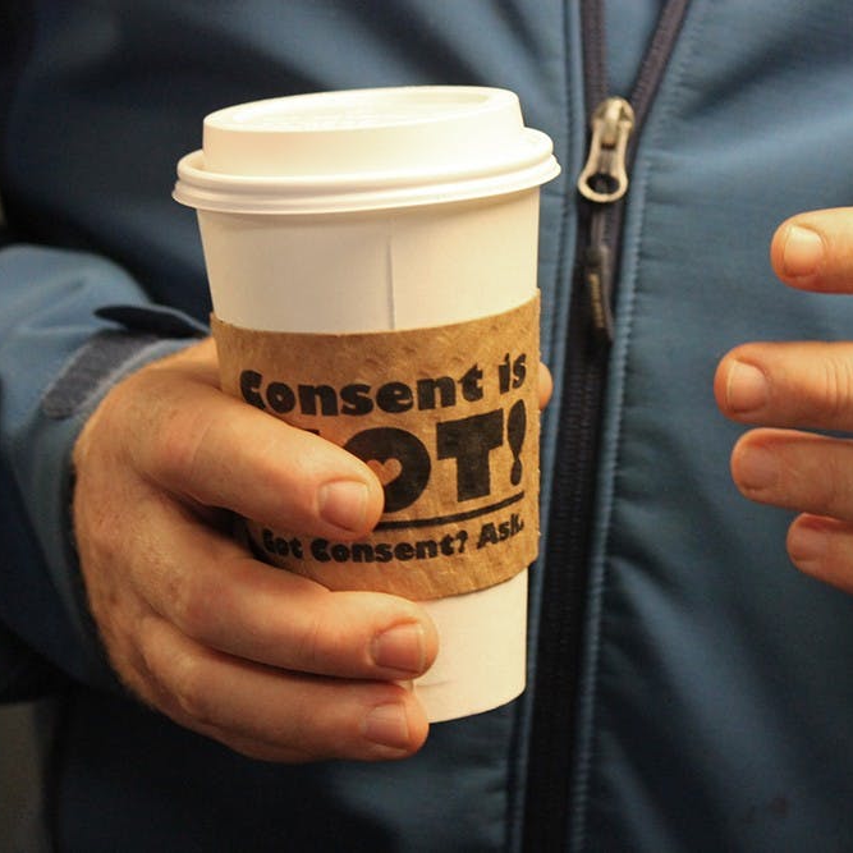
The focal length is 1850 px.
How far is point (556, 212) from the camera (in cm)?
56.8
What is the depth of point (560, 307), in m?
0.57
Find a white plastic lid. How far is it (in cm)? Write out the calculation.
Pixel: (362, 151)
Endpoints: (178, 166), (550, 140)
Apparent span = sqrt((550 - 178)^2 + (166 - 140)^2) = 373 px
True span ≈ 8.7 cm
Depth = focal length * true span / apparent span = 1850 * 8.7 / 373 = 43.2 cm
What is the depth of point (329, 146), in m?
0.43
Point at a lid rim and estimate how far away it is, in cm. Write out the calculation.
Pixel: (363, 195)
Endpoints: (179, 202), (559, 172)
Apparent span = sqrt((559 - 179)^2 + (202 - 172)^2) = 381 px
True span ≈ 8.8 cm
Depth = focal length * true span / apparent span = 1850 * 8.8 / 381 = 42.7 cm
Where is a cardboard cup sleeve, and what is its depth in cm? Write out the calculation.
Pixel: (409, 445)
Endpoints: (212, 317), (537, 547)
Apparent span = sqrt((537 - 212)^2 + (547 - 317)^2) = 398 px
True span ≈ 9.8 cm
Depth = focal length * true span / apparent span = 1850 * 9.8 / 398 = 45.6 cm
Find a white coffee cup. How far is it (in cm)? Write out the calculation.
Pixel: (384, 266)
Endpoints: (333, 92), (507, 701)
Apparent span = sqrt((507 - 333)^2 + (701 - 92)^2) = 633 px
True span ≈ 15.0 cm
Depth = focal length * true span / apparent span = 1850 * 15.0 / 633 = 43.8 cm
